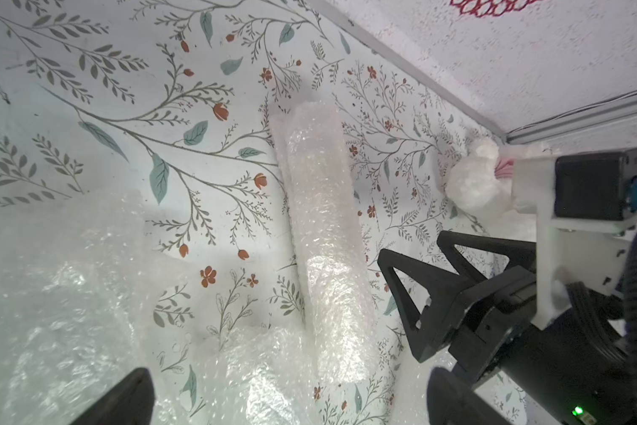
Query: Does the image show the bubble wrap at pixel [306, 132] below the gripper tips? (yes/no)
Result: No
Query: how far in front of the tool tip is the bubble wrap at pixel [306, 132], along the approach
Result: Approx. 9.9 inches
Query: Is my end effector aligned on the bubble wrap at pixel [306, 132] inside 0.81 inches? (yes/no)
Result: No
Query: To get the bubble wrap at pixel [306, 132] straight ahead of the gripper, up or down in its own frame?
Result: Up
